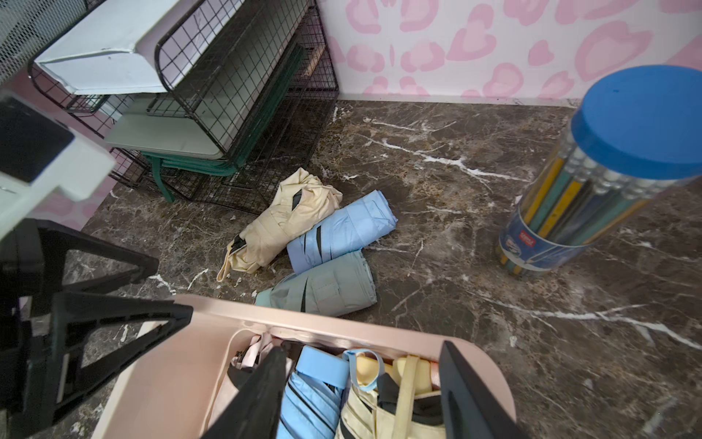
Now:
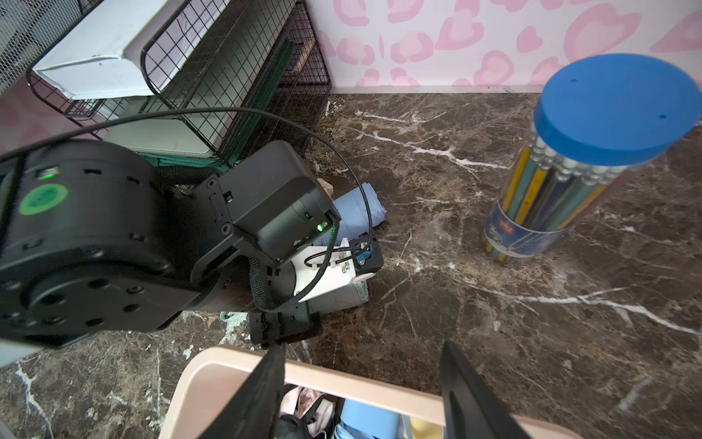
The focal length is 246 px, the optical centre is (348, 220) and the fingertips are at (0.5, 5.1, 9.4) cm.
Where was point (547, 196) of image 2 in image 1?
[580, 209]
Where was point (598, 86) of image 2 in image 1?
[643, 97]
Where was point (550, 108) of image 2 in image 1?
[595, 118]
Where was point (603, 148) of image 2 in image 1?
[652, 161]
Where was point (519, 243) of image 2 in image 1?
[539, 256]
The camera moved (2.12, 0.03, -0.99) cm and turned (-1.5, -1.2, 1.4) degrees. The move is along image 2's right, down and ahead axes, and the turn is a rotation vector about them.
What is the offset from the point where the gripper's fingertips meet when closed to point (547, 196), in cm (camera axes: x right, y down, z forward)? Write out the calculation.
In image 1: (580, 209)
Lens distortion: small
Without the rotation = (580, 209) rotated by (1.5, 1.2, -1.4) degrees = (590, 196)
Shift in x = 590 - 547 = 43 px
Pixels from centre = 590 - 348 = 242 px
Depth = (focal length * move right - pixels from centre * move ahead) / shift = (246 * 2.12 - 242 * (-0.99)) / 43 = (521.52 - (-239.58)) / 43 = 761.1 / 43 = 17.7 cm
Right of the camera: about 14.4 cm
Down from the camera: about -1.6 cm
From the fingertips = (right, down, depth) - fingertips = (14.4, -1.6, 17.7) - (0.5, 5.1, 9.4) = (13.9, -6.7, 8.3) cm
Would closing now pinch that exact spot? no
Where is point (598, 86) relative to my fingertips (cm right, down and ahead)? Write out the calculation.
In image 1: (643, 97)
Lens distortion: small
Without the rotation = (643, 97) rotated by (1.5, 1.2, -1.4) degrees = (657, 78)
Shift in x = 657 - 598 = 59 px
Pixels from centre = 657 - 348 = 309 px
Depth = (focal length * move right - pixels from centre * move ahead) / shift = (246 * 2.12 - 309 * (-0.99)) / 59 = (521.52 - (-305.91)) / 59 = 827.43 / 59 = 14.0 cm
Right of the camera: about 14.3 cm
Down from the camera: about -7.1 cm
From the fingertips = (right, down, depth) - fingertips = (14.3, -7.1, 14.0) - (0.5, 5.1, 9.4) = (13.8, -12.2, 4.6) cm
Would closing now pinch that exact spot? no
